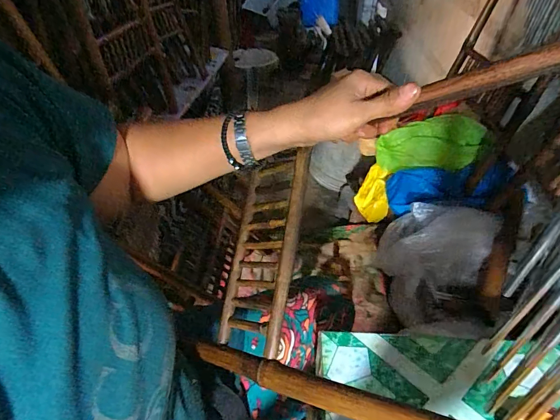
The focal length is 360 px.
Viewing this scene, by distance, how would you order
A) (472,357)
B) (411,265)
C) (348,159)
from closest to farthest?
(472,357), (411,265), (348,159)

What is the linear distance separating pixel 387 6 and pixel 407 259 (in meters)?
1.81

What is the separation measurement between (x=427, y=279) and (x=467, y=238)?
0.10 meters

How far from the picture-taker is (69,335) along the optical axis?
207 mm

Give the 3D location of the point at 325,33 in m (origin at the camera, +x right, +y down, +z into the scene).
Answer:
(0.290, -1.131, 2.339)

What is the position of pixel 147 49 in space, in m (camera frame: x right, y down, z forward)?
(-0.343, -0.413, 0.941)

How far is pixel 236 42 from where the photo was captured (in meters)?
2.57

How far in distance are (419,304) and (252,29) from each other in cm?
237.3

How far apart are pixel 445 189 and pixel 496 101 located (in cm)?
20.0

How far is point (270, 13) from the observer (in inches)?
94.76

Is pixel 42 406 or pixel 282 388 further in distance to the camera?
pixel 282 388

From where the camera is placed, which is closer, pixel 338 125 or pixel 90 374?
pixel 90 374

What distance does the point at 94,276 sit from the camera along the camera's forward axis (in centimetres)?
23.6

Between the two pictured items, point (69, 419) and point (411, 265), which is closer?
point (69, 419)

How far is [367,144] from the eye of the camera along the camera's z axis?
0.94 meters

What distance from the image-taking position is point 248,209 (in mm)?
434

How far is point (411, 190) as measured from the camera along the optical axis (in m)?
0.77

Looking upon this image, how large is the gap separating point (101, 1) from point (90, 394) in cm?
96.4

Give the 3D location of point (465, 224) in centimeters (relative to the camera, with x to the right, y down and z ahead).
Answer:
(32.6, 2.6, 64.1)

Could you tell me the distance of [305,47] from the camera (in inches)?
92.63

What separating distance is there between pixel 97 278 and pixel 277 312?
0.18 metres

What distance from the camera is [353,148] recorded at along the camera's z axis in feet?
4.30

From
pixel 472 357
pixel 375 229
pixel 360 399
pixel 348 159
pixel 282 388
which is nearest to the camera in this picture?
pixel 360 399
